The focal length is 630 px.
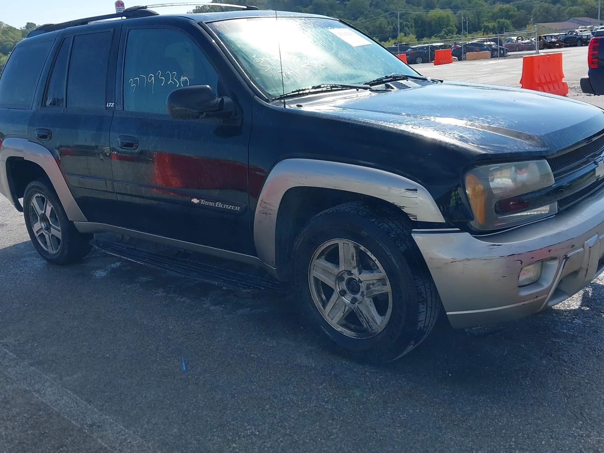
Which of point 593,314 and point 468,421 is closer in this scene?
point 468,421

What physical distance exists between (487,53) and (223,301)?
39.0m

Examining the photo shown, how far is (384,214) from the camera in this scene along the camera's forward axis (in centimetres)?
314

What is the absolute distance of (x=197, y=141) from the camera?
3803 millimetres

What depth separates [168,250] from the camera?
16.7ft

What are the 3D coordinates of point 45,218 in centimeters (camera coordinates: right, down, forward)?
(-219, -7, 541)

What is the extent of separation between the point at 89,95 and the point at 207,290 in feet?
5.47

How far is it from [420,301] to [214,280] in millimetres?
1542

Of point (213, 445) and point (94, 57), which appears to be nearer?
point (213, 445)

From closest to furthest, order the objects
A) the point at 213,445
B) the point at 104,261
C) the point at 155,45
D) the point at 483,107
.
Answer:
the point at 213,445 < the point at 483,107 < the point at 155,45 < the point at 104,261

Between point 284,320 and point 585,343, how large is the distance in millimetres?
1731

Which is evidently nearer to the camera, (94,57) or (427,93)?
(427,93)

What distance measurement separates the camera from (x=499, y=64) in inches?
1133

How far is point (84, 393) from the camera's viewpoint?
3290 millimetres

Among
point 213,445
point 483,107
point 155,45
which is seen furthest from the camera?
point 155,45

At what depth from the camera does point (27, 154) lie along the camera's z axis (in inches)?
203

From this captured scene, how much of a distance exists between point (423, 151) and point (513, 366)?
1.21 meters

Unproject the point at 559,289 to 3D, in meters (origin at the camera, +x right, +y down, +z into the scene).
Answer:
(1.22, 0.30, 2.99)

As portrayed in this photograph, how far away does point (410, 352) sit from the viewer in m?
3.38

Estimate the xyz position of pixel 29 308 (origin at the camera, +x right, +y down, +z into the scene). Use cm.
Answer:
(-193, 58, 452)

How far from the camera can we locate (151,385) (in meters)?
3.32

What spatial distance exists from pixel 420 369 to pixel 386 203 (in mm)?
873

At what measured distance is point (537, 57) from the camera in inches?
479
